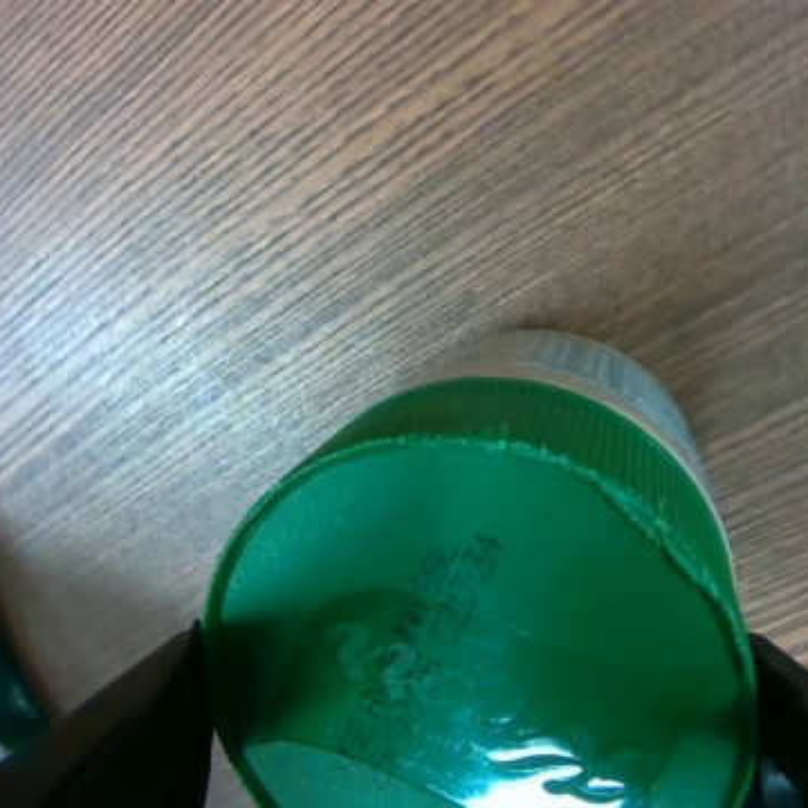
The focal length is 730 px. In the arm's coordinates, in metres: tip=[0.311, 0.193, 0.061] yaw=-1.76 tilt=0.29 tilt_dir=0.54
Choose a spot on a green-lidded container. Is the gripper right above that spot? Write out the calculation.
Green-lidded container: pixel (476, 649)
Going straight down, the gripper lands at: (471, 669)
Gap right in the image ≈ 0.003 m
Gap up in the image ≈ 0.010 m
Image right, in the arm's axes = (cos(yaw), sin(yaw)) = (cos(-1.76), sin(-1.76)) = (-0.188, -0.982)
Image up, in the arm's axes = (-sin(yaw), cos(yaw)) = (0.982, -0.188)
Move = gap right × image right + gap up × image up = 0.003 × (-0.188, -0.982) + 0.010 × (0.982, -0.188) = (0.009, -0.005) m
Target = tip + move = (0.311, 0.193) + (0.009, -0.005) = (0.320, 0.188) m
Distance to move = √(0.009² + (-0.005)²) = 0.010 m
Lined up (within 0.02 m)? 0.010 < 0.02, so yes
